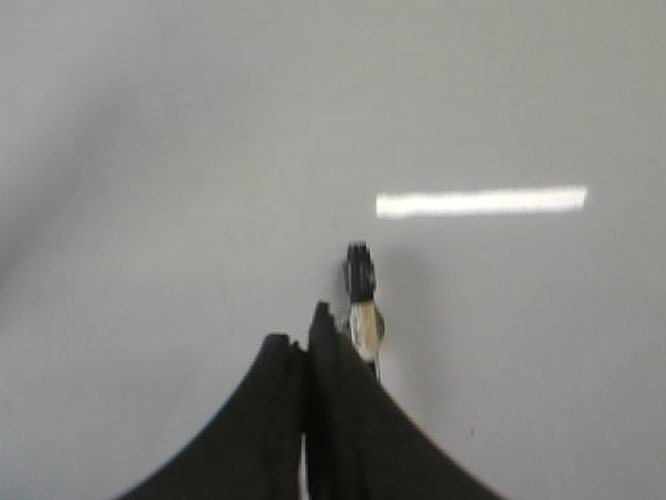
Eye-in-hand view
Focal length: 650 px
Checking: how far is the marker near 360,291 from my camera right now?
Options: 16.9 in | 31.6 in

16.9 in

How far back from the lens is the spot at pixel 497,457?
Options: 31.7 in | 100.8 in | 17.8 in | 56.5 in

17.8 in

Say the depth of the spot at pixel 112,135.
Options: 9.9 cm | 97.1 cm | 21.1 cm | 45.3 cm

45.3 cm

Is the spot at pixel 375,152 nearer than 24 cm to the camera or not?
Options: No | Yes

No

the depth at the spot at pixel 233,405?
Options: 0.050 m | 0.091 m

0.091 m

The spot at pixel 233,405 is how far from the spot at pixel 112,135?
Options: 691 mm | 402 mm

402 mm

